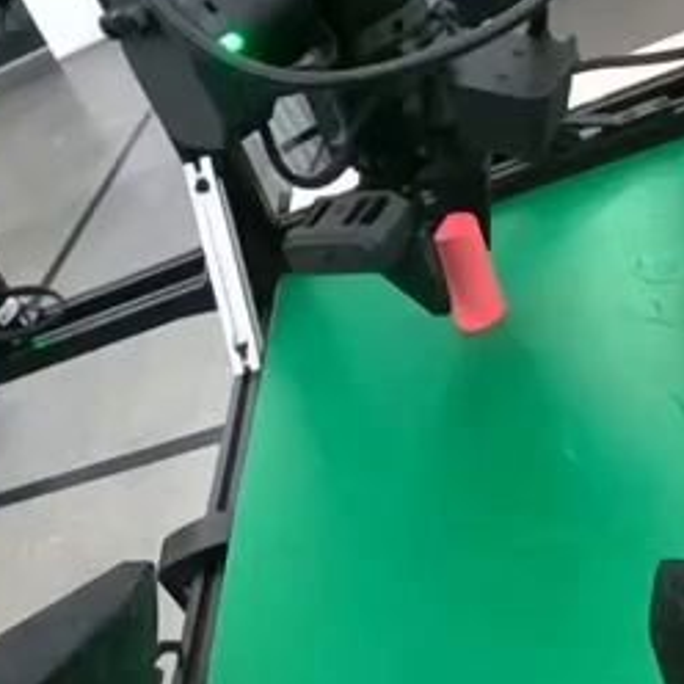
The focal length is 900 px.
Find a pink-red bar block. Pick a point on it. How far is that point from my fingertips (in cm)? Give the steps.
Where the fingertips would meet: pixel (401, 594), depth ~ 10.9 cm
Pink-red bar block: pixel (475, 296), depth ~ 47.8 cm
Ahead = object depth - fingertip depth = 47.8 - 10.9 = 36.9 cm
Right of the fingertips ~ 7.6 cm
Down from the fingertips ~ -9.6 cm
Total distance = sqrt(ahead**2 + right**2 + down**2) = sqrt(36.9**2 + 7.6**2 + (-9.6)**2) = 38.9 cm
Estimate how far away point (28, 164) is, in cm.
416.2
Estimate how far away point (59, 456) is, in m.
2.24
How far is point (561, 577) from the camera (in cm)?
34.4
